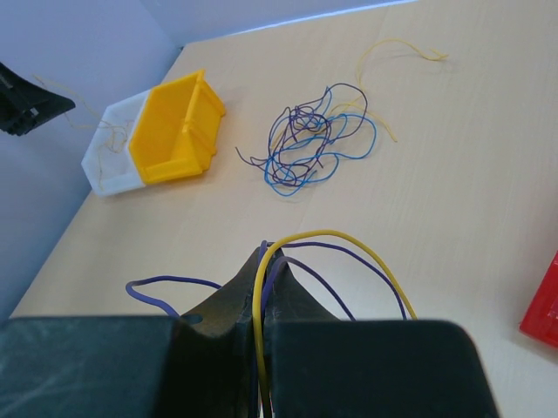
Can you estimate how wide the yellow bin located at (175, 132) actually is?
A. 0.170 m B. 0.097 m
A. 0.170 m

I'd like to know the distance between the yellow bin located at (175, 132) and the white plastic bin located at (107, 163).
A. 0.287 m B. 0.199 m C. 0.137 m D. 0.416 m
C. 0.137 m

